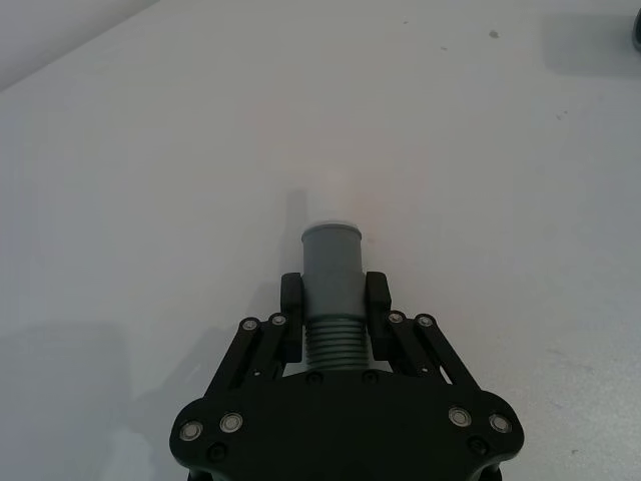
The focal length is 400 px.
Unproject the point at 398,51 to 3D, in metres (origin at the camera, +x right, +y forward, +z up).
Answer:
(0.044, 0.220, 0.107)

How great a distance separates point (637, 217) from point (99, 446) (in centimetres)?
25.6

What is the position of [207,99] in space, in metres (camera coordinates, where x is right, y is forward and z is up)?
(-0.062, 0.217, 0.079)

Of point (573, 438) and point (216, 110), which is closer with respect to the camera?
point (573, 438)

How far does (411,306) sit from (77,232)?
0.163 metres

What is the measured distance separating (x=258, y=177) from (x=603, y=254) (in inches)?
6.44

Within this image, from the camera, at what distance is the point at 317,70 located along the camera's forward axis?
0.720 feet

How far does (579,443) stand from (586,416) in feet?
0.034

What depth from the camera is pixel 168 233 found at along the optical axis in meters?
0.190

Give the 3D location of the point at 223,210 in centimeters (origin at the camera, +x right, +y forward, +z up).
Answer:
(-4.7, 19.3, 1.5)

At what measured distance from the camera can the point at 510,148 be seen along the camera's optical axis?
19.4cm

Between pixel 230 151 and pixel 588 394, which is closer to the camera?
pixel 588 394

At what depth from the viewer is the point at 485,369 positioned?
15.2 cm

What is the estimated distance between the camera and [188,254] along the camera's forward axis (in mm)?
186

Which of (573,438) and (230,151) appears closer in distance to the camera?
(573,438)

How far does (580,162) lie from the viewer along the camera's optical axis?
19.3 centimetres

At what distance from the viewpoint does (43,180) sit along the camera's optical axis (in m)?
0.207

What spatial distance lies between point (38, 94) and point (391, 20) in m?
0.210

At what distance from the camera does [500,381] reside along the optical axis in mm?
150

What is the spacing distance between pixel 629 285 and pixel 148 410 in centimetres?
21.1

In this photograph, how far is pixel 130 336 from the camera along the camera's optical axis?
17.2cm
